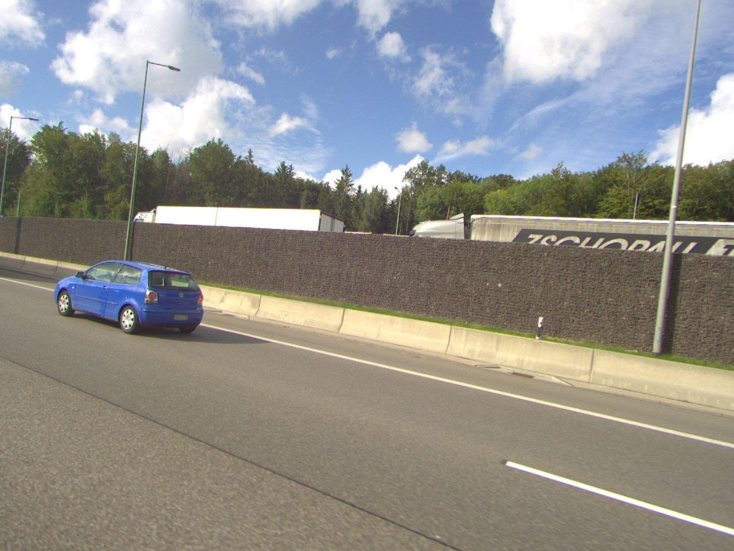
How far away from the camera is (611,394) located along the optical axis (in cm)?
998

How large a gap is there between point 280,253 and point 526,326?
11004 mm

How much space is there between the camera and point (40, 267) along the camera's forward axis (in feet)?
77.2

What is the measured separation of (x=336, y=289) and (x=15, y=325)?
12091mm

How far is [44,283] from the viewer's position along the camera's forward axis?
18.5 metres

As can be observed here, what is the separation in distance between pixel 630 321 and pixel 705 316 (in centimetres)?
180

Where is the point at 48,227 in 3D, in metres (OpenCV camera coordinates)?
(-22.23, -3.21, 30.63)

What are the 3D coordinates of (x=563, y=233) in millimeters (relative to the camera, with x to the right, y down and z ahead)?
(7641, -1588, 18125)

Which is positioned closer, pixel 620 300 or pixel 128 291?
pixel 128 291

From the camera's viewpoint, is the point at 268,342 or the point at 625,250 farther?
the point at 625,250

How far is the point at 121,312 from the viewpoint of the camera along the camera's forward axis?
29.6ft

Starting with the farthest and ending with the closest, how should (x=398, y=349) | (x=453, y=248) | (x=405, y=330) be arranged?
(x=453, y=248)
(x=405, y=330)
(x=398, y=349)

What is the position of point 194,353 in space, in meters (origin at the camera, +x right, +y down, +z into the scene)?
(-3.10, 1.34, 7.95)

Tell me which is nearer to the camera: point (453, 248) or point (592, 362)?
point (592, 362)

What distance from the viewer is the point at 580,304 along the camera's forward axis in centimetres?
1464

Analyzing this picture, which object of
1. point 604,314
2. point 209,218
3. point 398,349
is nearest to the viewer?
point 398,349

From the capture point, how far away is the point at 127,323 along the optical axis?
8935mm

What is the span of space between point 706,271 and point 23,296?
773 inches

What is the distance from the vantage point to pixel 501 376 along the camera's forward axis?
34.6ft

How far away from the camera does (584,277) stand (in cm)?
1463

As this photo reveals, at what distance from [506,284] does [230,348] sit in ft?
33.5

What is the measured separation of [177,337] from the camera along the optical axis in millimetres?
9303

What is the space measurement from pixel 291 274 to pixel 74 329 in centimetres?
1193
